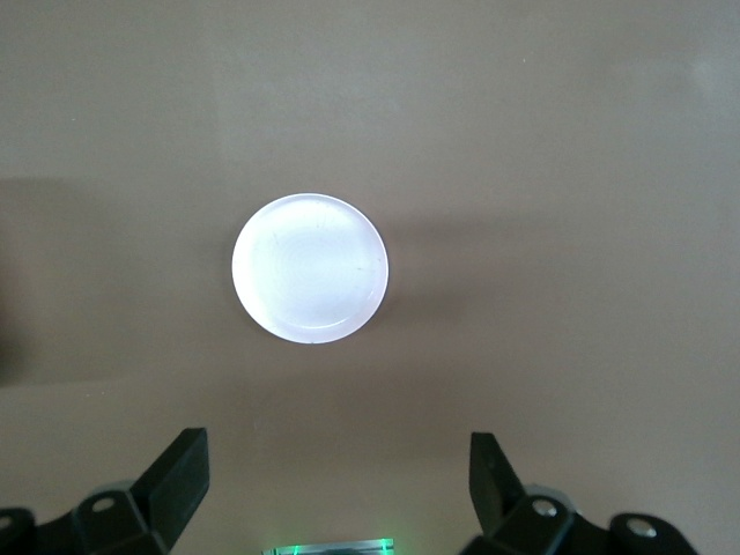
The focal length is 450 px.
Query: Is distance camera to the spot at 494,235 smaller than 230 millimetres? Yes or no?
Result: no
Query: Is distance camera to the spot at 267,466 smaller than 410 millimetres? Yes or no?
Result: no
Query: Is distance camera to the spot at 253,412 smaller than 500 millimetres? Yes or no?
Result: no
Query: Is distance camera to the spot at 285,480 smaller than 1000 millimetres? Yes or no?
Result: yes
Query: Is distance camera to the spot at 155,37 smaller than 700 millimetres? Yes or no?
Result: yes
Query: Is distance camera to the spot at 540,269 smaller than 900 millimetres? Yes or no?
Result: yes
